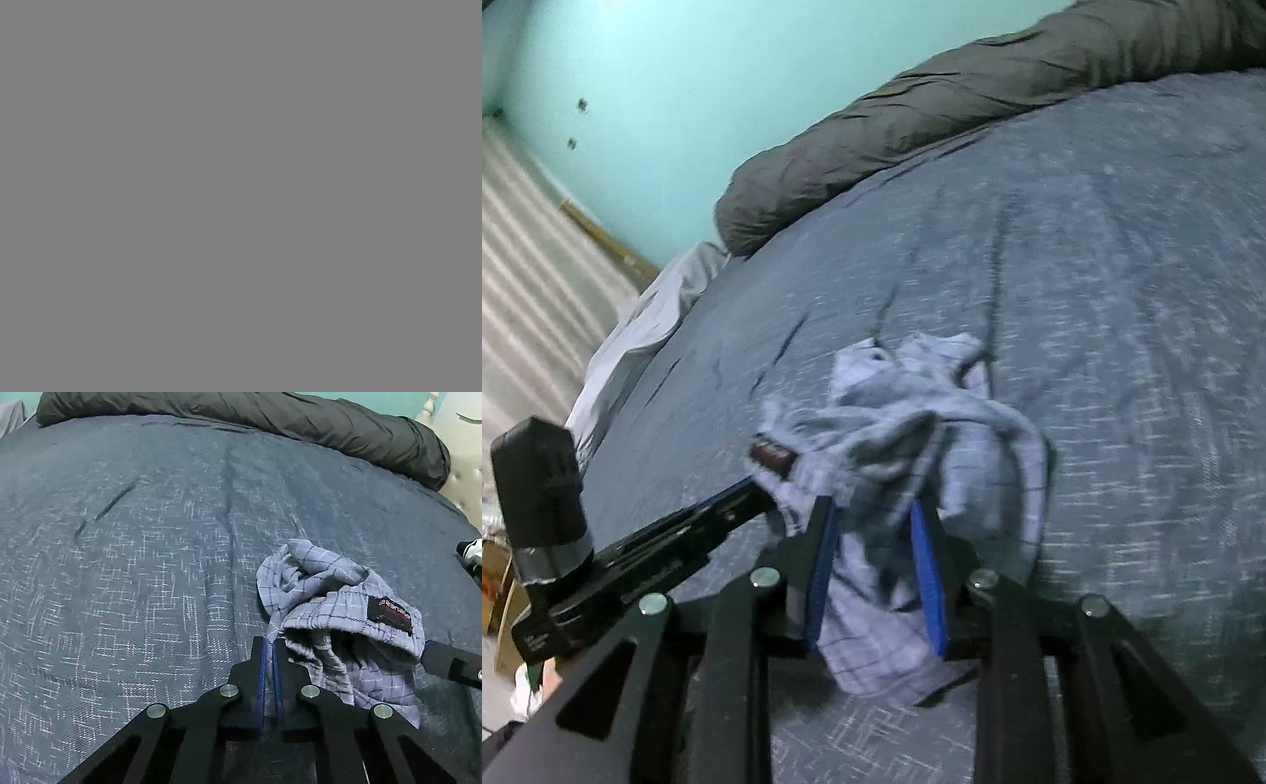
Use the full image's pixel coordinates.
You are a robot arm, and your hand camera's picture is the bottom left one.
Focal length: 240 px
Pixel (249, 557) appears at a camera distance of 22 cm.
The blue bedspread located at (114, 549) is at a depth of 19 cm.
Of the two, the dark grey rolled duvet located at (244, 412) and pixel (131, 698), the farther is the dark grey rolled duvet located at (244, 412).
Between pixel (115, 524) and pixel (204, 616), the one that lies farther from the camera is pixel (115, 524).
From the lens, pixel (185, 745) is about 6 cm away.
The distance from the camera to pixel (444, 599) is 25 cm.
